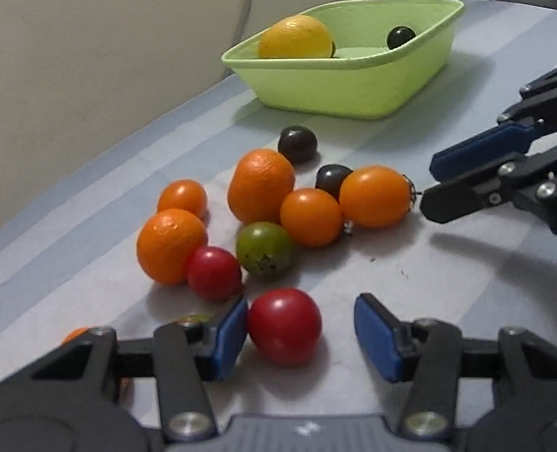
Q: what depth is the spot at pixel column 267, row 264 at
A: 19.1 centimeters.
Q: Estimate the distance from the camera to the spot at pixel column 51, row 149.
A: 37.1 centimeters.
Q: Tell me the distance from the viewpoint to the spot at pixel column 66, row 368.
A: 8.2 centimeters.
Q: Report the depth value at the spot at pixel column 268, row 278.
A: 20.0 centimeters.
